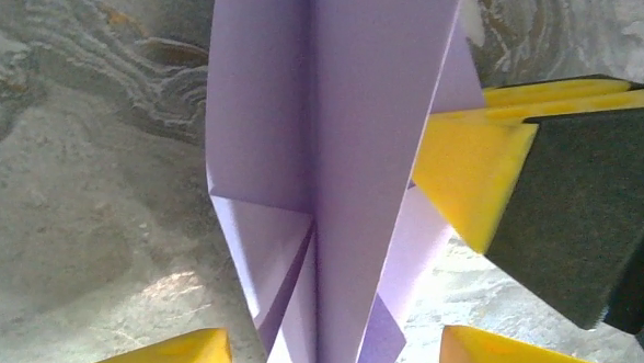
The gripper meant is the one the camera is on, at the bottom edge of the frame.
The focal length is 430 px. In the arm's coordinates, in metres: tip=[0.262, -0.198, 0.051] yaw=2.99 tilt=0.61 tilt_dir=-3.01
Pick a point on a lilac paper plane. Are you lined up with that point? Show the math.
Lilac paper plane: at (291, 202)
Spot straight below the gripper: (280, 301)
Gap right in the picture ≈ 0.003 m
Gap up in the picture ≈ 0.027 m
Picture right, in the arm's axes = (cos(yaw), sin(yaw)) = (cos(2.99), sin(2.99)) = (-0.989, 0.151)
Picture up, in the arm's axes = (-sin(yaw), cos(yaw)) = (-0.151, -0.989)
Move = gap right × picture right + gap up × picture up = 0.003 × (-0.989, 0.151) + 0.027 × (-0.151, -0.989) = (-0.007, -0.026) m
Target = tip + move = (0.262, -0.198) + (-0.007, -0.026) = (0.255, -0.224) m
Distance to move = √((-0.007)² + (-0.026)²) = 0.027 m
Lined up (within 0.02 m)? 0.027 ≥ 0.02, so no
